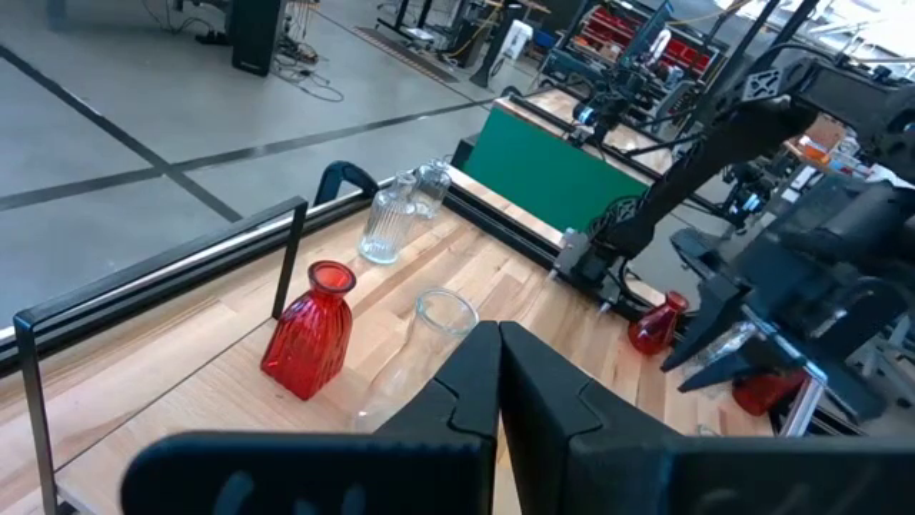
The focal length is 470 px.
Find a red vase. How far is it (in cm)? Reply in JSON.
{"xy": [306, 349], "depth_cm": 37.2}
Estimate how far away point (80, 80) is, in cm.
235.3
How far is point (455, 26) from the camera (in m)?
5.304
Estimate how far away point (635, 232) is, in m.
0.739
